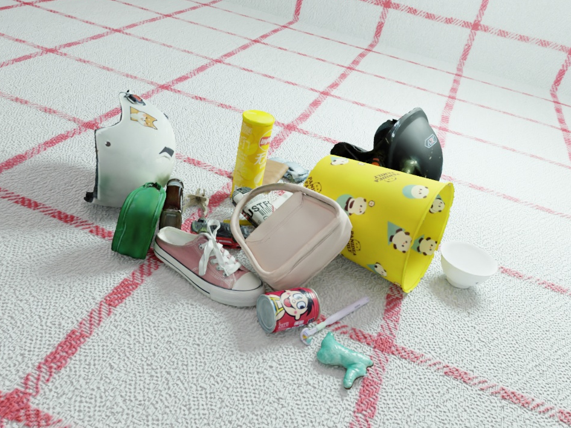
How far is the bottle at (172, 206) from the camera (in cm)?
115.9
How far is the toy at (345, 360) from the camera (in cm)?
89.6
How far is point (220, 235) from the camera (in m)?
1.095
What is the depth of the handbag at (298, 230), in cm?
105.2
